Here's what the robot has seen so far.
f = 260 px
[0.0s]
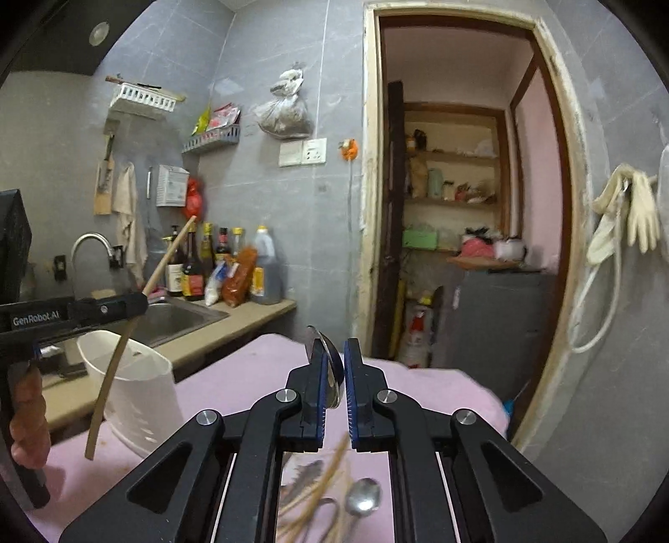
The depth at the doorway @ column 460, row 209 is 1787 millimetres.
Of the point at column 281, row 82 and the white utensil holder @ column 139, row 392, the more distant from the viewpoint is the point at column 281, row 82.
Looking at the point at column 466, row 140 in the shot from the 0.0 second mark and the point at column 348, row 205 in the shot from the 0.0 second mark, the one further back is the point at column 466, row 140 in the shot from the 0.0 second mark.
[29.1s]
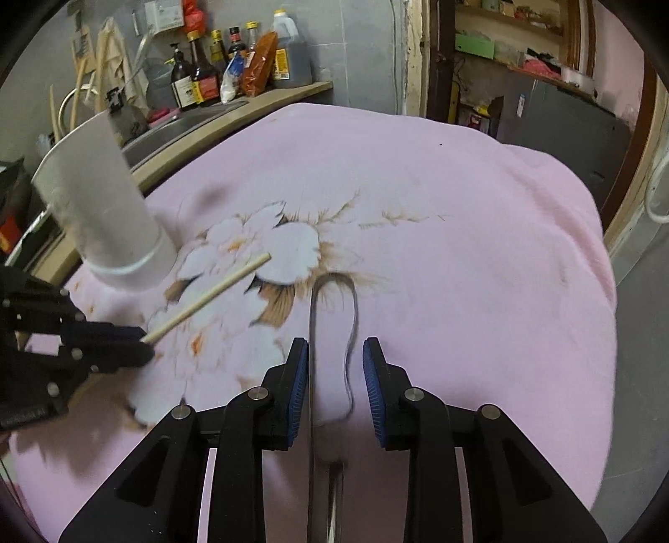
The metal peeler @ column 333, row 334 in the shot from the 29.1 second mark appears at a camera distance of 128 millimetres.
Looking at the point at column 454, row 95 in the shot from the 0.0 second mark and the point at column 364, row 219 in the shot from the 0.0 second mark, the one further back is the point at column 454, row 95 in the shot from the 0.0 second mark.
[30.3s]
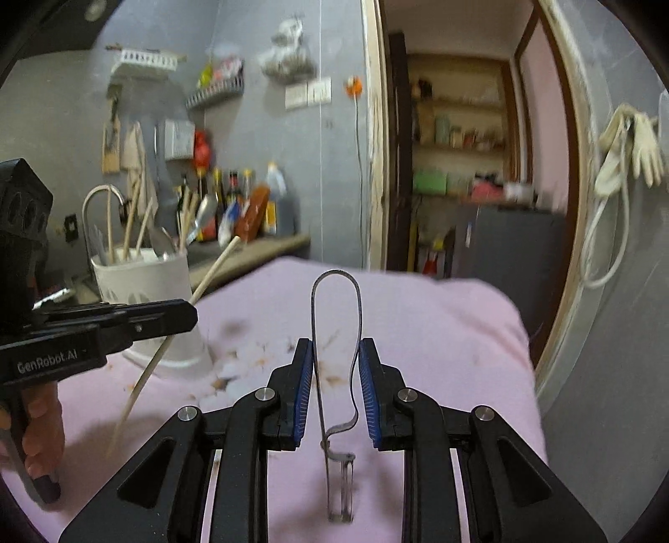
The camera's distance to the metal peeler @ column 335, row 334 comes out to 310 millimetres.
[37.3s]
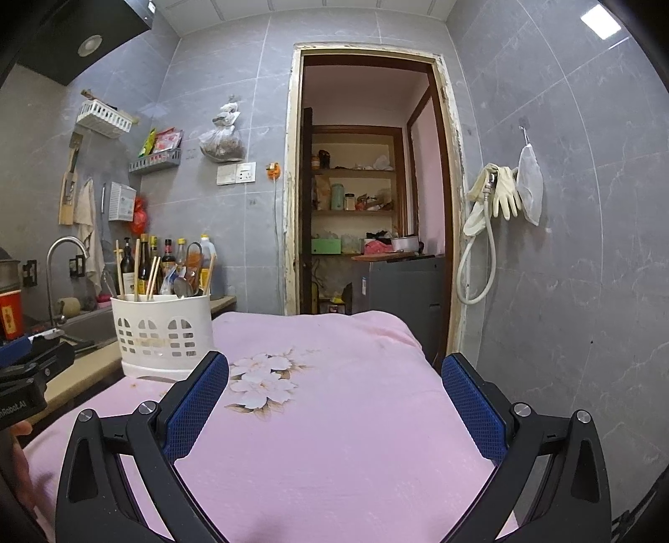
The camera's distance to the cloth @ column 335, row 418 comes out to 261 millimetres.
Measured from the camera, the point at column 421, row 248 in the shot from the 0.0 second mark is 1795 millimetres away.
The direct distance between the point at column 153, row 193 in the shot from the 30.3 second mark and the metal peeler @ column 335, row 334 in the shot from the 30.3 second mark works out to 845 millimetres.
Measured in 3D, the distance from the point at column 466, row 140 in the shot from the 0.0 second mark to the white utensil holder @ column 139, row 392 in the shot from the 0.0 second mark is 2308 millimetres.
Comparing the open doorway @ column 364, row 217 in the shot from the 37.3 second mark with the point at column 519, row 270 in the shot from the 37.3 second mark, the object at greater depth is the open doorway @ column 364, row 217 in the shot from the 37.3 second mark.
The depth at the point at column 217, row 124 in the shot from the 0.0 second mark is 792 millimetres.
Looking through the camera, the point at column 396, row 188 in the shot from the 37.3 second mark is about 2168 millimetres away.
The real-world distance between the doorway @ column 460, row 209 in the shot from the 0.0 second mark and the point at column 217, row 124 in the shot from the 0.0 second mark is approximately 1757 millimetres.
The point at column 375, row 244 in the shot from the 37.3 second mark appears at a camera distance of 2050 millimetres.
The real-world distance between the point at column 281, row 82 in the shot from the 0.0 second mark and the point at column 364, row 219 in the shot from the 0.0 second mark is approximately 559 millimetres.
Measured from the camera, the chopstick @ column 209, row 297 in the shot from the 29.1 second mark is 144 millimetres away.
